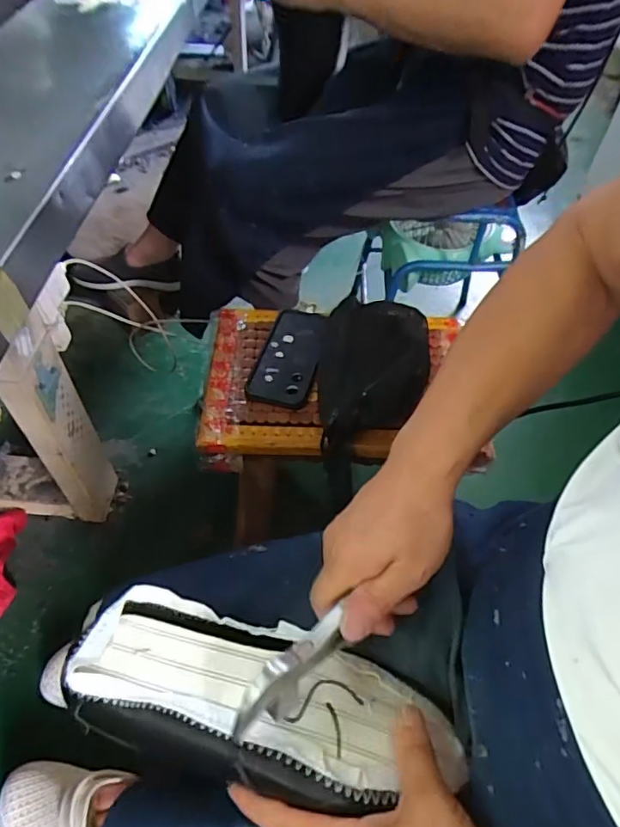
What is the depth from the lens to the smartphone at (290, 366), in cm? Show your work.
Edge pixels: (296, 310), (275, 406)
Real span across the line of sight ≈ 13.2 cm
Apparent span = sqrt((296 - 275)^2 + (406 - 310)^2) = 98 px
Focal length ≈ 530 px
Distance = focal length * real span / apparent span = 530 * 13.2 / 98 = 71.4 cm
